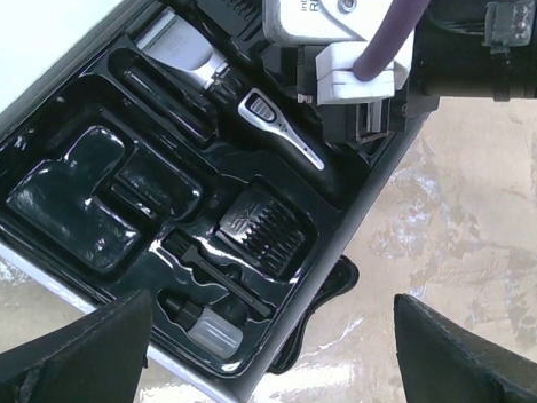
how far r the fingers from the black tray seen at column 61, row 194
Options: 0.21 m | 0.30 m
0.21 m
